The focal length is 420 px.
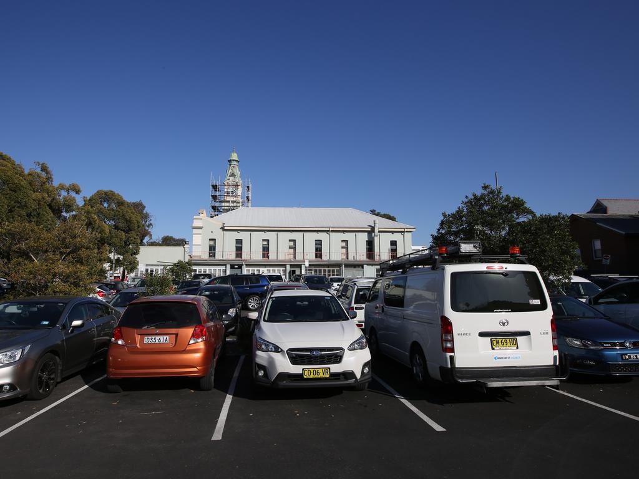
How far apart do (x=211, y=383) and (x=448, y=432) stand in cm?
388

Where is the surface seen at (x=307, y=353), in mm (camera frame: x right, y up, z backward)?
(-169, -1675, -6125)

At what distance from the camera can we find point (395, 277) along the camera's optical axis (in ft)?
28.3

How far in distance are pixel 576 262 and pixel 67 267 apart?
18.0 m

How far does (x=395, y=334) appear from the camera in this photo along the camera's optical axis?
816cm

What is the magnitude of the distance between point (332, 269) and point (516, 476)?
4557cm

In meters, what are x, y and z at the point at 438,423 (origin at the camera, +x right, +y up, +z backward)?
(1.55, -2.40, -5.46)

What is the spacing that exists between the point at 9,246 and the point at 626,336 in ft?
53.1

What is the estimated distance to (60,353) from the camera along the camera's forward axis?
277 inches

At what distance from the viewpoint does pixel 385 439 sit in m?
4.94

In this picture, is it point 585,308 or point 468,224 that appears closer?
point 585,308

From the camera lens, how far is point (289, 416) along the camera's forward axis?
19.0ft

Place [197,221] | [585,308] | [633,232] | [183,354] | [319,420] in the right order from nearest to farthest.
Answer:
1. [319,420]
2. [183,354]
3. [585,308]
4. [633,232]
5. [197,221]

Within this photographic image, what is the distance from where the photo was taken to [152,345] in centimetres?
663

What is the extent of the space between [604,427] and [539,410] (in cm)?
87

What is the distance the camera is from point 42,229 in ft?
45.2

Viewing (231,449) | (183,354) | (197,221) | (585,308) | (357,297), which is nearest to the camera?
(231,449)

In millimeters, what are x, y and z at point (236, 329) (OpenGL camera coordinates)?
(-2672, -2872, -13430)

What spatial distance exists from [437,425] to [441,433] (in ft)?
0.92

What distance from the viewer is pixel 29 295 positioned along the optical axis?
13.1 meters

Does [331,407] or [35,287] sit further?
[35,287]

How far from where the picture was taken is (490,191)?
18.4 m

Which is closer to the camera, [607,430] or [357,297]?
[607,430]
